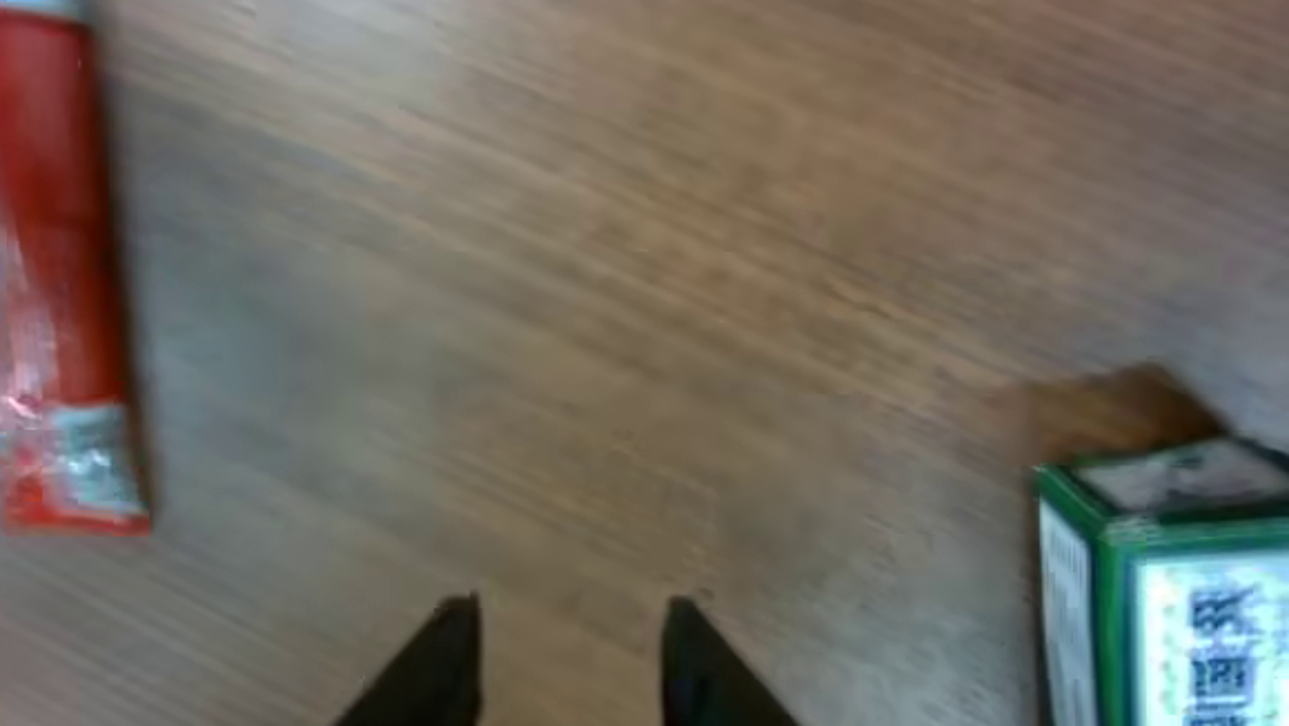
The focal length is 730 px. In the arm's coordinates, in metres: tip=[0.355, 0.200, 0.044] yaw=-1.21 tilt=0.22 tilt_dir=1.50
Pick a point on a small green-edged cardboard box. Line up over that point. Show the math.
Small green-edged cardboard box: at (1167, 520)
Spot straight below the gripper: (625, 446)
Gap right in the image ≈ 0.081 m
Gap up in the image ≈ 0.010 m (as if seen from straight overhead; perspective puts the point's pixel below the landing spot)
Image right, in the arm's axes = (cos(yaw), sin(yaw)) = (cos(-1.21), sin(-1.21)) = (0.353, -0.936)
Image up, in the arm's axes = (-sin(yaw), cos(yaw)) = (0.936, 0.353)
Move = gap right * image right + gap up * image up = 0.081 * (0.353, -0.936) + 0.010 * (0.936, 0.353) = (0.038, -0.072) m
New position = tip + move = (0.355, 0.200) + (0.038, -0.072) = (0.393, 0.128) m
Length of the move = sqrt(0.038^2 + (-0.072)^2) = 0.081 m
Lined up to begin with (within 0.02 m)? 0.081 >= 0.02, so no
